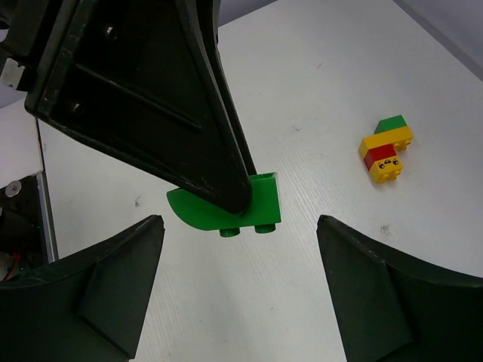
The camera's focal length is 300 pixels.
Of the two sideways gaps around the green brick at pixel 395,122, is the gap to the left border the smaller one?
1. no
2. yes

1

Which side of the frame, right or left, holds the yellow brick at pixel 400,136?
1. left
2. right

2

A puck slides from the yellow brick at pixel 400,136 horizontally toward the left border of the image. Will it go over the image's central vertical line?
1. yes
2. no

1

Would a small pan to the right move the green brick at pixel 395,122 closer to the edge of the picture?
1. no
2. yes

1

